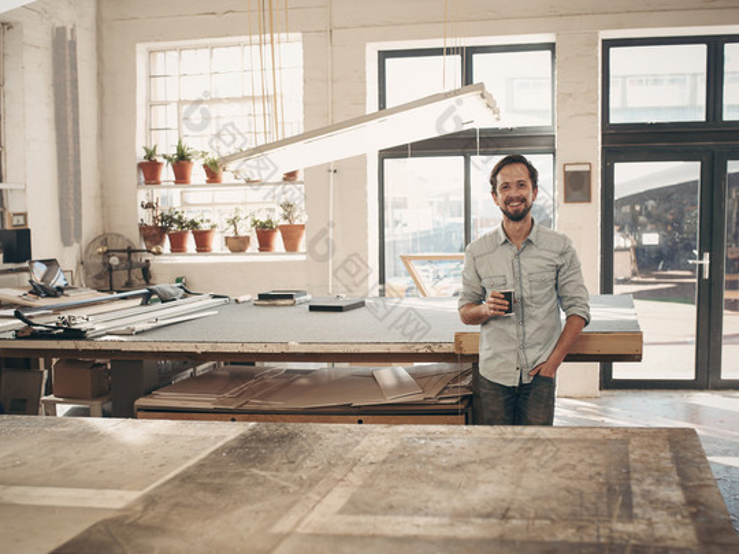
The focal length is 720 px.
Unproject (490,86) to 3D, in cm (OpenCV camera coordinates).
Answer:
(109, -172, 650)

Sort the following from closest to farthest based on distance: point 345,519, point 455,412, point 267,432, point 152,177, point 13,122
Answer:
point 345,519 < point 267,432 < point 455,412 < point 13,122 < point 152,177

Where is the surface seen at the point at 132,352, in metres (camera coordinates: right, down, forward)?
(-1.05, 0.33, 3.17)

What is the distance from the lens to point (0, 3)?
3.30m

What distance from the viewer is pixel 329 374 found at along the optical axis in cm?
364

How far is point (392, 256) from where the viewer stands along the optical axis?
21.8 ft

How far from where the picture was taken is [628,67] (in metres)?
6.33

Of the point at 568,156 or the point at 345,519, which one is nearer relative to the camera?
the point at 345,519

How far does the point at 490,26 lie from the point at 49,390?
4528 millimetres

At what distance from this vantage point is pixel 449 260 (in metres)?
6.47

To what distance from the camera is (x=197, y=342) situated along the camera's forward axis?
308 cm

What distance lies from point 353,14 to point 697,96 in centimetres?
308

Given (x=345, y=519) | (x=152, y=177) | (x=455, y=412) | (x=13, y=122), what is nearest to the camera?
(x=345, y=519)

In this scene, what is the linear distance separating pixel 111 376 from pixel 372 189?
11.7 ft

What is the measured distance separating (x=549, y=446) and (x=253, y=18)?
5561mm

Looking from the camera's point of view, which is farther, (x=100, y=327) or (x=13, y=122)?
(x=13, y=122)

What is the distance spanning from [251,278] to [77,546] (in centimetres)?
530

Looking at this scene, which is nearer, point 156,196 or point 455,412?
point 455,412

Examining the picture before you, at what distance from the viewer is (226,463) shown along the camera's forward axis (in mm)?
1658

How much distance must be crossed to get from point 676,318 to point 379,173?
9.79ft

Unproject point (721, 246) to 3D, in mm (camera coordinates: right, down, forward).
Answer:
(3089, -264, 6330)

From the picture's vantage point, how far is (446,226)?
662cm

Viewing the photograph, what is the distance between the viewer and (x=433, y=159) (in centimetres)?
661
